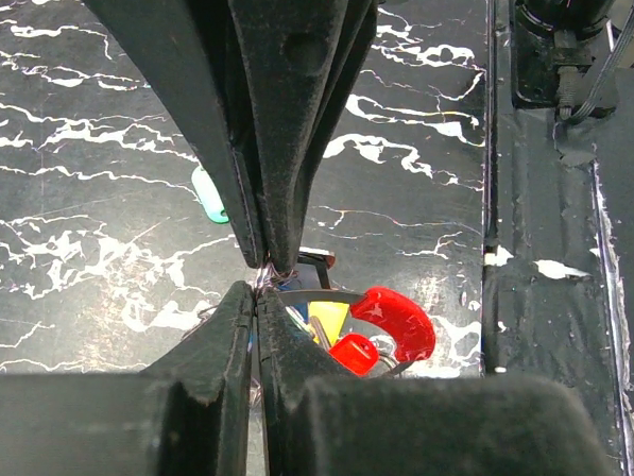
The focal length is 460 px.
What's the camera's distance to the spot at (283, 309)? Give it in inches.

Roughly 4.5 in.

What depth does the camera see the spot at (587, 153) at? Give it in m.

Roughly 0.342 m.

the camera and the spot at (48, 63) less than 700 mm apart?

Yes.

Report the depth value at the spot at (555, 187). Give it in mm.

Roughly 333 mm.

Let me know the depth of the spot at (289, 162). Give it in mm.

Roughly 102 mm.

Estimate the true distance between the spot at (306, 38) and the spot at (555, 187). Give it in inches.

Roughly 12.0 in.

